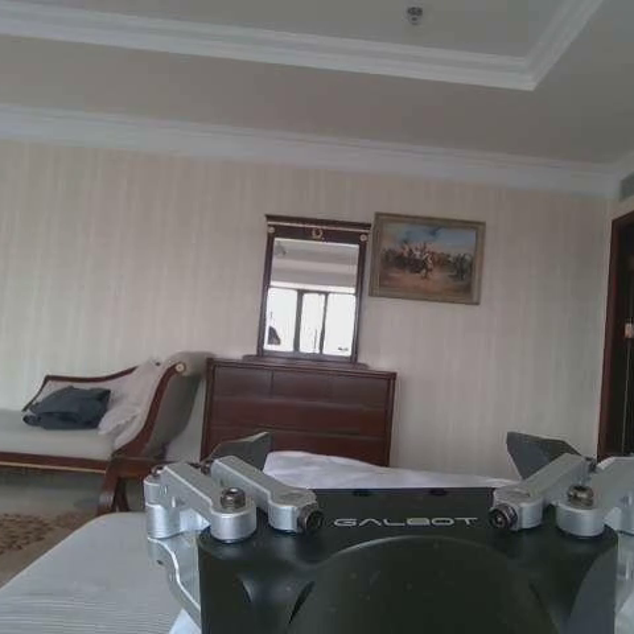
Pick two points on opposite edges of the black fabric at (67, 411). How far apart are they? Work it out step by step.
True size ≈ 26.0 cm
Edge pixels: (67, 387), (67, 429)
Size in pixels = 429 - 387 = 42 px
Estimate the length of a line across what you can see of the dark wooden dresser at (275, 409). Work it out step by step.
True size ≈ 113.5 cm
Edge pixels: (205, 406), (391, 415)
Size in pixels = √((391 - 205)² + (415 - 406)²) = 186 px
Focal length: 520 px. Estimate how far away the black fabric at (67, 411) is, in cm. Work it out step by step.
Distance = focal length · true size / size in pixels = 520 · 26.0 / 42 = 321.9 cm
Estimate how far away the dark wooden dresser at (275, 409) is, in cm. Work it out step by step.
Distance = focal length · true size / size in pixels = 520 · 113.5 / 186 = 317.3 cm
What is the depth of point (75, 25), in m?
2.680
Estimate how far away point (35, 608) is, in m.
1.015
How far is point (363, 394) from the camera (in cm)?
321.0
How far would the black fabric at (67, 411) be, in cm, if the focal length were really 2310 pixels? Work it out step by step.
Distance = focal length · true size / size in pixels = 2310 · 26.0 / 42 = 1430.0 cm
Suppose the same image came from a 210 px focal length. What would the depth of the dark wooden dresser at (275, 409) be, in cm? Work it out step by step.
Distance = focal length · true size / size in pixels = 210 · 113.5 / 186 = 128.1 cm
